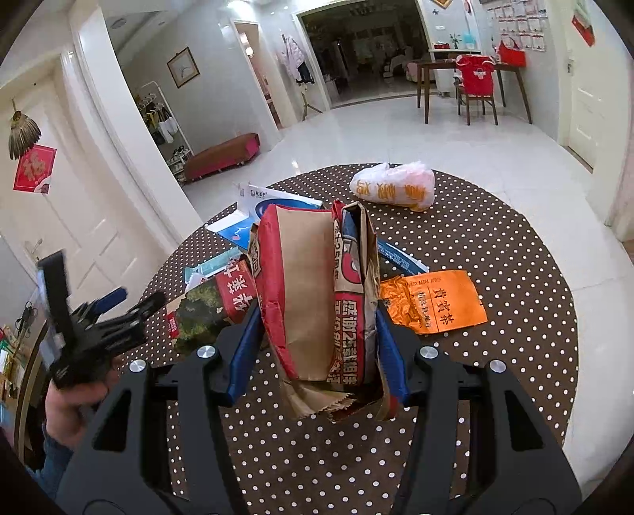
By my estimate, point [401, 424] is 13 centimeters from the camera.
Looking at point [263, 41] and point [461, 84], what sits nearer the lens is point [461, 84].
The camera sees point [153, 105] at a depth of 277 centimeters.
The actual distance between point [153, 105] and point [263, 41] is close to 207 centimeters.
Along the camera's viewing axis, point [390, 374] is 8 centimeters out.
